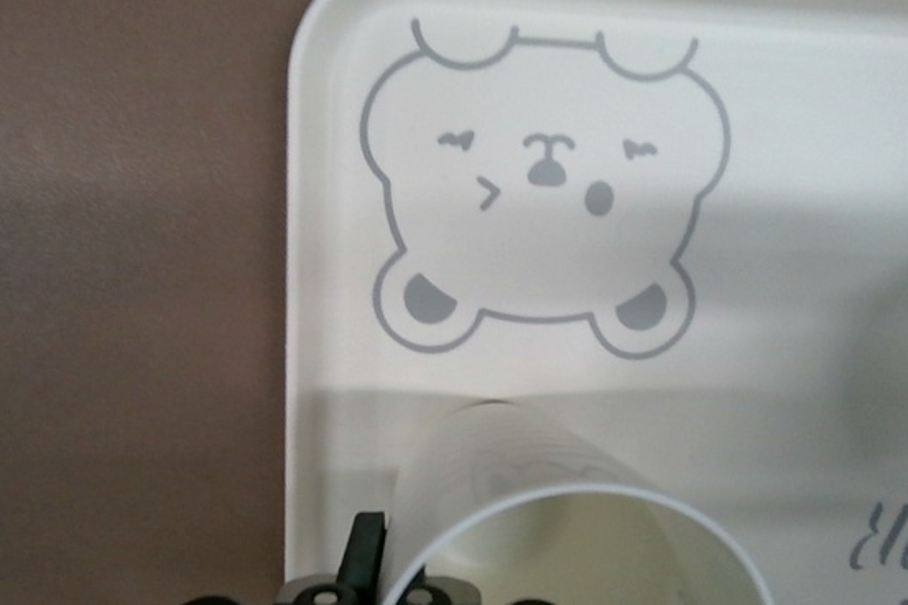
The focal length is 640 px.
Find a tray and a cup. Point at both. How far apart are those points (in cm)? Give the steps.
Tray: at (632, 201), depth ~ 18.1 cm
Cup: at (683, 581), depth ~ 16.6 cm
Offset across the image ~ 10.3 cm
Depth offset = 18.1 - 16.6 = 1.5 cm
Total distance = sqrt(offset across the image**2 + depth offset**2) = sqrt(10.3**2 + 1.5**2) = 10.4 cm
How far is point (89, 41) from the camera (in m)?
0.17
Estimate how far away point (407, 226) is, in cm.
17.9
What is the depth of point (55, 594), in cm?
19.6
